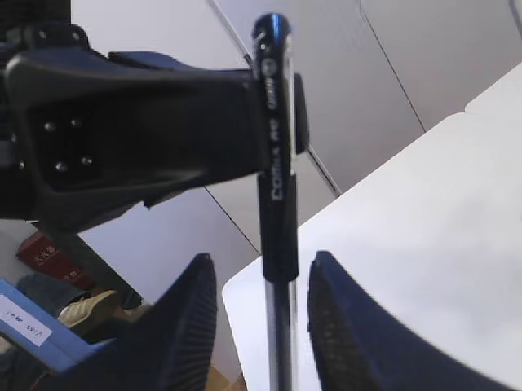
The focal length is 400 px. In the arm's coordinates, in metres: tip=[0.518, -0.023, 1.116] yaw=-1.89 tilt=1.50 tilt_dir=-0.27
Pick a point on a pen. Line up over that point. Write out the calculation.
Pen: pixel (276, 163)
Spot straight below the gripper: (258, 264)
Gap right in the image: about 0.024 m
Gap up in the image: about -0.012 m, after correcting for the viewing angle (in raw pixels, the point is above the landing spot)
Image right, in the arm's axes = (cos(yaw), sin(yaw)) = (cos(-1.89), sin(-1.89)) = (-0.314, -0.949)
Image up, in the arm's axes = (-sin(yaw), cos(yaw)) = (0.949, -0.314)
Move = gap right * image right + gap up * image up = 0.024 * (-0.314, -0.949) + (-0.012) * (0.949, -0.314) = (-0.019, -0.019) m
New position = tip + move = (0.518, -0.023) + (-0.019, -0.019) = (0.499, -0.042) m
Length of the move = sqrt((-0.019)^2 + (-0.019)^2) = 0.027 m
Already lined up (within 0.02 m)? 0.027 >= 0.02, so no
